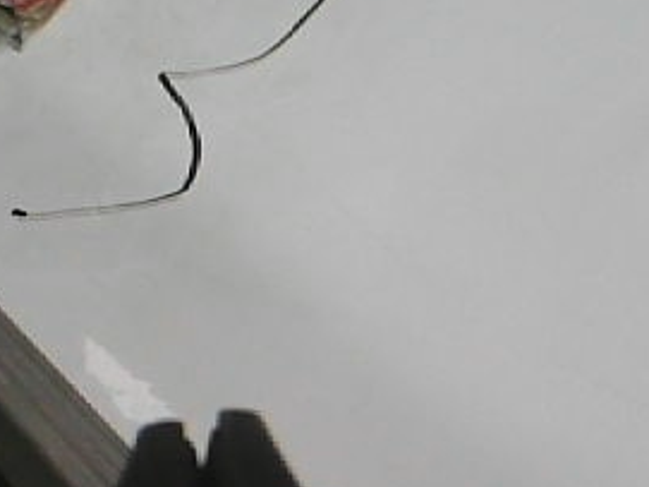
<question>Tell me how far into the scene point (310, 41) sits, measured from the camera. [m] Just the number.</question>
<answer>0.345</answer>
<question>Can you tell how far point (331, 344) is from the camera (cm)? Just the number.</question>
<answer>29.9</answer>
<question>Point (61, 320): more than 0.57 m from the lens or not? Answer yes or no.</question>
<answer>no</answer>
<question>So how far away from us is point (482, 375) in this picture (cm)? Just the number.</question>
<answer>28.2</answer>
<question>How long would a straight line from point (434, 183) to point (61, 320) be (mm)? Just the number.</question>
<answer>112</answer>
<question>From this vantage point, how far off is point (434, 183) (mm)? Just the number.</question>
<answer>309</answer>
